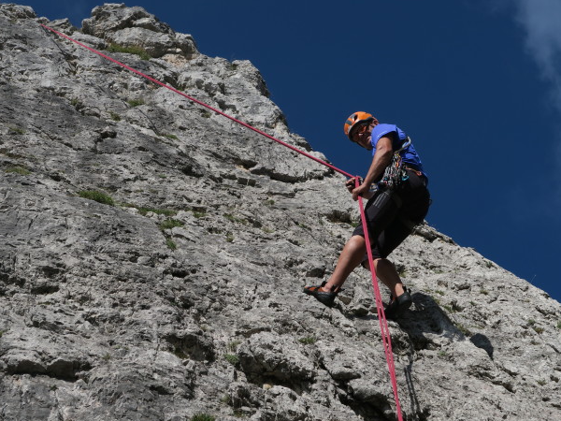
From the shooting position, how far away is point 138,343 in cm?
707

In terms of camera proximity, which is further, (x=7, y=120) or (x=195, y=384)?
(x=7, y=120)

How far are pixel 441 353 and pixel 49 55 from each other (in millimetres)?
10744

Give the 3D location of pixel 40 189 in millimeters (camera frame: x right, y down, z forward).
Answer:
(-3340, -293, 9694)

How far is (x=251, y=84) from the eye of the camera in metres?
17.5

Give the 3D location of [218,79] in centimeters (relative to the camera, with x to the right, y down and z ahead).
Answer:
(-151, -318, 1701)

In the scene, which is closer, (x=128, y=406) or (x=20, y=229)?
(x=128, y=406)

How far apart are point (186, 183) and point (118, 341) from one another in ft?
16.9

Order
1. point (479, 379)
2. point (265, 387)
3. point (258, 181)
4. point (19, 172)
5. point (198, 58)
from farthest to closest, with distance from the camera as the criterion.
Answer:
point (198, 58), point (258, 181), point (19, 172), point (479, 379), point (265, 387)

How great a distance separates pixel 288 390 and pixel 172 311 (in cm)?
158

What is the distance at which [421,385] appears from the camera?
810 centimetres

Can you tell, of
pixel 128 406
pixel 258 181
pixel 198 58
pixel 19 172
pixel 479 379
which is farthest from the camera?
pixel 198 58

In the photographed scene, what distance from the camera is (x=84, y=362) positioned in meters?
6.56

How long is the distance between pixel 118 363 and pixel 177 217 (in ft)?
13.0

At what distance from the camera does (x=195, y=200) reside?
11295 mm

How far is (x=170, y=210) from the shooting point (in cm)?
1073

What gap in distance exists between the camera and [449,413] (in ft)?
25.6

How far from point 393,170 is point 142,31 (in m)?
11.5

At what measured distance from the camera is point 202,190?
11789mm

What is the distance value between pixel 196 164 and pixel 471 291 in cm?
537

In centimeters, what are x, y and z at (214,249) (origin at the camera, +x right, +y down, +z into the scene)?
(-92, 54, 970)

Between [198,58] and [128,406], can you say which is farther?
[198,58]

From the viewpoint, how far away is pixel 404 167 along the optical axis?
31.7 ft
